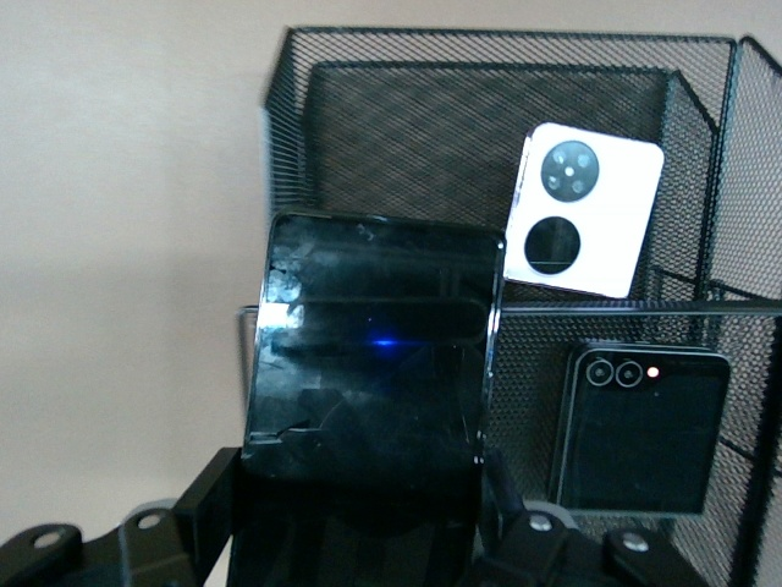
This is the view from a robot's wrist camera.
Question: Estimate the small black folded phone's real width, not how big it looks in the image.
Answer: 7.5cm.

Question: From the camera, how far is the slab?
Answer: 13.5cm.

